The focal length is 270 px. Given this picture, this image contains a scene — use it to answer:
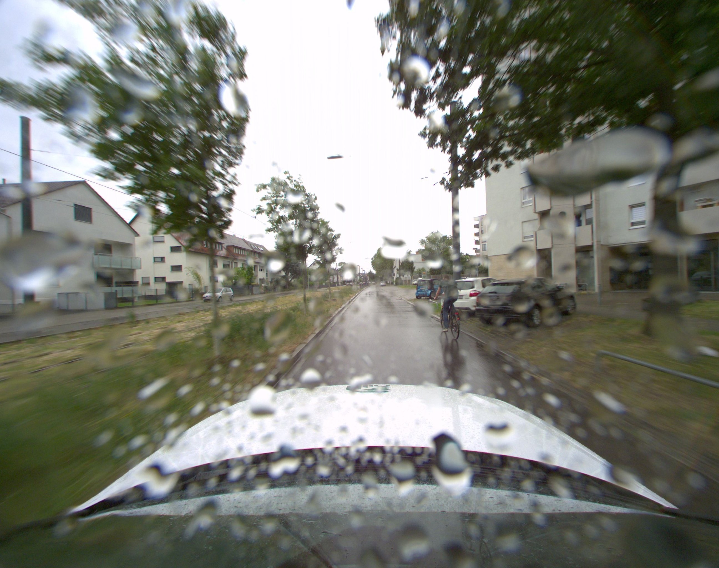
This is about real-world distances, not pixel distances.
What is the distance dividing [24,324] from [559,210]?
103 ft

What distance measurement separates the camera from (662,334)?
182 inches

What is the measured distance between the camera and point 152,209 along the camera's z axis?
13.9 feet

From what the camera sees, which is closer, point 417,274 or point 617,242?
point 617,242

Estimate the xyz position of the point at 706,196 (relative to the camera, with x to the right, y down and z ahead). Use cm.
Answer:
(1833, -455, 1440)

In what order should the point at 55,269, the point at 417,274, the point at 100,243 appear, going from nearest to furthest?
1. the point at 55,269
2. the point at 100,243
3. the point at 417,274

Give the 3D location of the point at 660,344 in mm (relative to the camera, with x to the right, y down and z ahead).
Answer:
(4815, 998, 4375)

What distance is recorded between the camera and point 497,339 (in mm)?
6646

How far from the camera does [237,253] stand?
51.0 metres

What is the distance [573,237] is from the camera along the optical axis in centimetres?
1804

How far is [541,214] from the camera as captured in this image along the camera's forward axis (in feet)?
64.2

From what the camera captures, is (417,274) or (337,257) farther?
(417,274)

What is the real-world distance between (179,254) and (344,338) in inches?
1485

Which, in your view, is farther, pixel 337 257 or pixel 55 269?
pixel 55 269

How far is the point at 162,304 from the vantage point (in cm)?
2451

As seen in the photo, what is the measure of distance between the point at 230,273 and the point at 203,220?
39688 mm

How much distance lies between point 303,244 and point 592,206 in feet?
64.2

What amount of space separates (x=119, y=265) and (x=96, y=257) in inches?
84.3

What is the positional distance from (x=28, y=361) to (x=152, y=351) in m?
3.05

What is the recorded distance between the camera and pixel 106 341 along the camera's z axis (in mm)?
8069

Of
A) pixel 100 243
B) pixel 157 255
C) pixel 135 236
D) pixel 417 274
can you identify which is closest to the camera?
pixel 100 243

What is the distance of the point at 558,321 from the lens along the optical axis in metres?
8.15

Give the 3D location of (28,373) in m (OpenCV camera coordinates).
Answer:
(-6.21, 1.67, 4.98)
